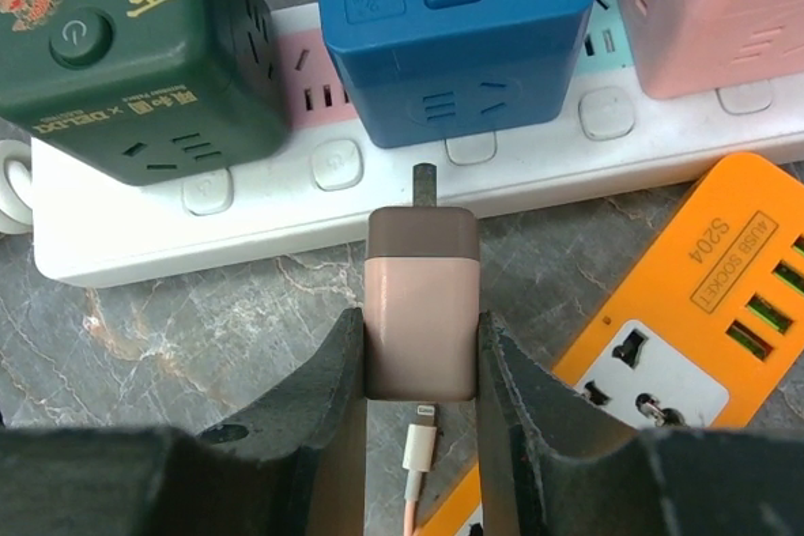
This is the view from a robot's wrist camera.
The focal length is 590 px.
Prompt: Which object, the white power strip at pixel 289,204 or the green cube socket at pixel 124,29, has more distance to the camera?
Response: the white power strip

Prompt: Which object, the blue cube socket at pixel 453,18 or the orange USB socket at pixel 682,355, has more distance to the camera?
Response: the orange USB socket

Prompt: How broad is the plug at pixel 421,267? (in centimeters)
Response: approx. 2.6 centimeters

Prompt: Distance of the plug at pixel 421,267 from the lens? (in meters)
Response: approx. 0.133 meters

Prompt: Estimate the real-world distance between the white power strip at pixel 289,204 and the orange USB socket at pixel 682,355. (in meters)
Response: approx. 0.123 meters

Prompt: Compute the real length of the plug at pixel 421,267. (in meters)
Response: approx. 0.058 meters

